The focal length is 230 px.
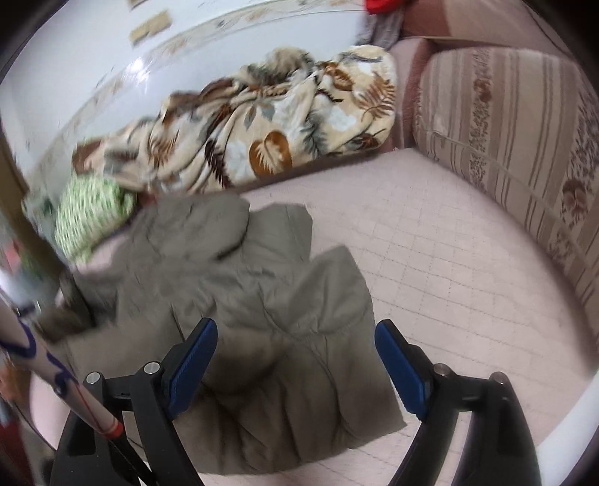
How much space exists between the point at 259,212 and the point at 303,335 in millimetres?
217

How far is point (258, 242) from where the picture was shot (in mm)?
300

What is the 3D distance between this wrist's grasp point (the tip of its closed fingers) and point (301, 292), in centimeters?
6.5

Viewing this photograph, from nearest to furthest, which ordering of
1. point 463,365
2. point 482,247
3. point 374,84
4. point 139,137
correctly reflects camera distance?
point 463,365 → point 482,247 → point 374,84 → point 139,137

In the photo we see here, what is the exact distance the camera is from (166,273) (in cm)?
25.4

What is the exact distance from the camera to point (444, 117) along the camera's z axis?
0.378 meters

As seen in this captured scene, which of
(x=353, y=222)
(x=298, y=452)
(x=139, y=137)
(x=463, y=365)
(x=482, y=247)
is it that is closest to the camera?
(x=298, y=452)

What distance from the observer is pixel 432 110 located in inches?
16.02

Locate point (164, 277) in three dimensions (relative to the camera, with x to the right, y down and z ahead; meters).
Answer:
(-0.160, 0.023, 0.248)

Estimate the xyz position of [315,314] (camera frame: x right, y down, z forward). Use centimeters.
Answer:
(1.6, 4.7, 18.7)

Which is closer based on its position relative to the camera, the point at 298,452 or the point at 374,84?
the point at 298,452

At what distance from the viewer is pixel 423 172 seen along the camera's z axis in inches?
17.72

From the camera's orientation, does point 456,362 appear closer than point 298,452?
No

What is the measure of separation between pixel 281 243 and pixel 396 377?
237 mm

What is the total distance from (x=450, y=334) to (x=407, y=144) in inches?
22.30

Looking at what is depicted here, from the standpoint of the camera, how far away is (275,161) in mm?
519

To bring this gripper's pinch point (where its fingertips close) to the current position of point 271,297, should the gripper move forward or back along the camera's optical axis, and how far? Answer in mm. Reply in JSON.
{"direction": "forward", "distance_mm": 64}

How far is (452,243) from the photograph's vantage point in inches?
11.66

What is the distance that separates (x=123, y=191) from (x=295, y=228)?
22.23 inches

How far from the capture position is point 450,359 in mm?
191

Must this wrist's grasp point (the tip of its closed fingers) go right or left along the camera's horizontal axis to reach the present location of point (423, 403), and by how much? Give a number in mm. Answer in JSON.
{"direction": "right", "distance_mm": 40}

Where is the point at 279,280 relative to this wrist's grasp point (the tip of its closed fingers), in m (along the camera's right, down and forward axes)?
(-0.016, -0.017, 0.075)

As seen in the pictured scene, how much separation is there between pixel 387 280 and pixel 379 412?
0.599ft

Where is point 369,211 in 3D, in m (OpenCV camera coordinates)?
(0.132, -0.084, 0.396)

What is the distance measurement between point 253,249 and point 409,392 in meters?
0.256

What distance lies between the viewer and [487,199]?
338mm

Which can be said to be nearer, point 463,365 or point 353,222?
point 463,365
